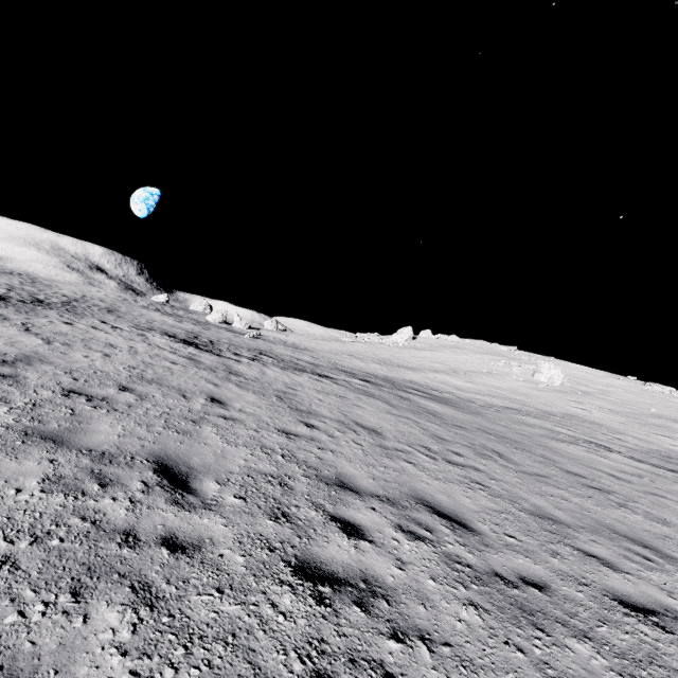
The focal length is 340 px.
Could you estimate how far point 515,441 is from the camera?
12836 mm

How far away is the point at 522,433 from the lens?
14.8 metres

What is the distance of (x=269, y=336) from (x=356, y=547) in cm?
4346

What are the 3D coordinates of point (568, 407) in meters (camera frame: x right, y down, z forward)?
(18.77, 5.59, 27.75)

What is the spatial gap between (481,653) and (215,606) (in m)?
2.26

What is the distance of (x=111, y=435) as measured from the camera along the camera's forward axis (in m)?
5.03

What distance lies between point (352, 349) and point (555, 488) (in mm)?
37700

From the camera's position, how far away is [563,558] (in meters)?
4.93

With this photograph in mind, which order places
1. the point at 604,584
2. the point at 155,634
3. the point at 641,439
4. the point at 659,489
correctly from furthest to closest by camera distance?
the point at 641,439
the point at 659,489
the point at 604,584
the point at 155,634

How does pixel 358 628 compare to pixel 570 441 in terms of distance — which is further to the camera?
pixel 570 441

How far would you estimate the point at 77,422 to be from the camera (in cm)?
519

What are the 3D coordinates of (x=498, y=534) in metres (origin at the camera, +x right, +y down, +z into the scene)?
(2.43, 2.98, 5.16)

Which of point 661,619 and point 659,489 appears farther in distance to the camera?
point 659,489

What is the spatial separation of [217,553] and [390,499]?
2961mm

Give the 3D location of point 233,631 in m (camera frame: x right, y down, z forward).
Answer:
(-0.77, 2.15, 2.48)

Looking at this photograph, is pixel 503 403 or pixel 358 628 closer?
pixel 358 628

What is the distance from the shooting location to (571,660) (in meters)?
3.06

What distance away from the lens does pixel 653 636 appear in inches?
146

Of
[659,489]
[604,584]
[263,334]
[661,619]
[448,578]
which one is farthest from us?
[263,334]

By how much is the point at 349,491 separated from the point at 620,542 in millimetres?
5074

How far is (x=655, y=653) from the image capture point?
3.46m

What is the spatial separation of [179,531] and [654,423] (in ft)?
116

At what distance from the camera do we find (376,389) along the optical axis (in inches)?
702
